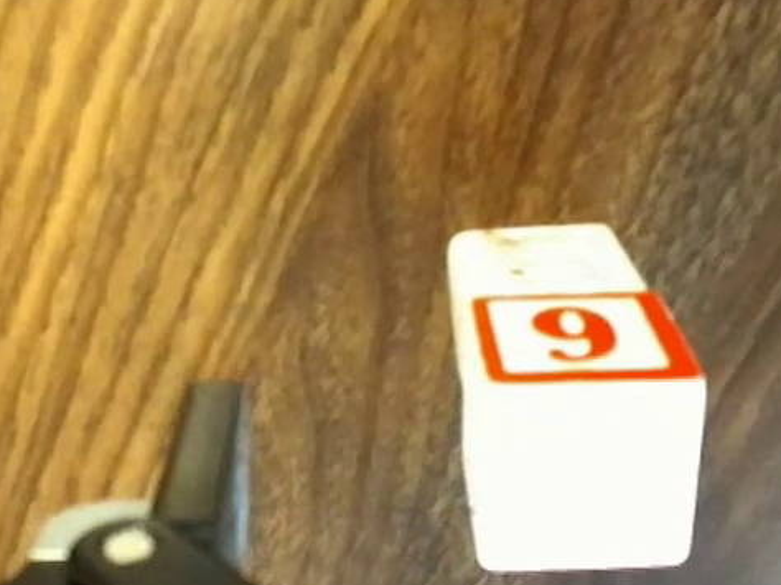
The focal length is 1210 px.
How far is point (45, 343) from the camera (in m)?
0.225
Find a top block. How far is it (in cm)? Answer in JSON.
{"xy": [582, 473], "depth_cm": 16.7}
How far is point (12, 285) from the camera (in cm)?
22.0
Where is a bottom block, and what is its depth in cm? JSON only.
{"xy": [539, 257], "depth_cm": 20.1}
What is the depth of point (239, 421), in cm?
15.1
